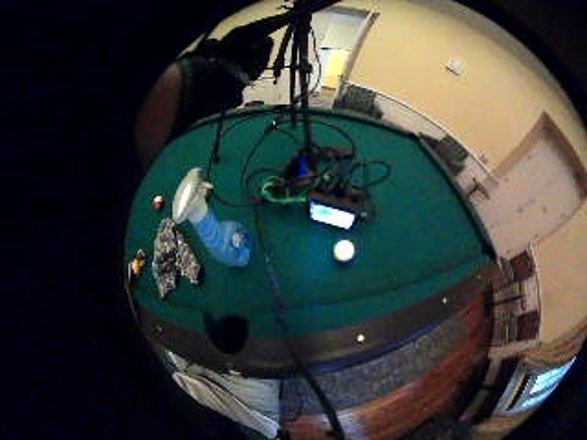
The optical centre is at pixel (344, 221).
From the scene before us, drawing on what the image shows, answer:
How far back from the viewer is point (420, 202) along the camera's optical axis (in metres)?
0.496

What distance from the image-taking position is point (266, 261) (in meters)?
0.309

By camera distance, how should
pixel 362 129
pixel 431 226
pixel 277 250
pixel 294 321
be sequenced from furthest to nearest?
pixel 362 129
pixel 431 226
pixel 277 250
pixel 294 321

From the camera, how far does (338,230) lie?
382 mm

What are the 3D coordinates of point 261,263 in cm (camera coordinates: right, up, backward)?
(-19.0, -9.5, -30.3)

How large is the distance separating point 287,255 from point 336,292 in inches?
5.51

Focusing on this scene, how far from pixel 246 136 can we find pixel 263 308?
0.654 m

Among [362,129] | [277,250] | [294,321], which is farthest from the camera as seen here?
[362,129]

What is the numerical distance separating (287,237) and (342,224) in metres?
0.137

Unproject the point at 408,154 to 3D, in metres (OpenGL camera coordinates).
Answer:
(0.306, 0.321, -0.633)

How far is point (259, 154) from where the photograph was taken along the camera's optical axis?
1.482 feet

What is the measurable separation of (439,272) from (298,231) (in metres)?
0.426

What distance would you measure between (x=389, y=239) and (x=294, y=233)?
0.823ft

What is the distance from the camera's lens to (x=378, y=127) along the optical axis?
2.348ft

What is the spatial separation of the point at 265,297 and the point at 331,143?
1.928 feet

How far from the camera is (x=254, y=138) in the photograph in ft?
1.614

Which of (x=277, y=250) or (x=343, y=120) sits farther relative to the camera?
(x=343, y=120)

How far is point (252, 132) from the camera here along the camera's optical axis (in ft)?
1.668

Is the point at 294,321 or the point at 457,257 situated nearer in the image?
the point at 294,321

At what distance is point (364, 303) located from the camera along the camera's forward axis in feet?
0.887

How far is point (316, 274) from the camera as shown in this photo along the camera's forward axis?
1.057 ft

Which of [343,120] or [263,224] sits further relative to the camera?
[343,120]

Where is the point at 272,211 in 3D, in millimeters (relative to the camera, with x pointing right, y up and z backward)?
(-188, 27, -365)
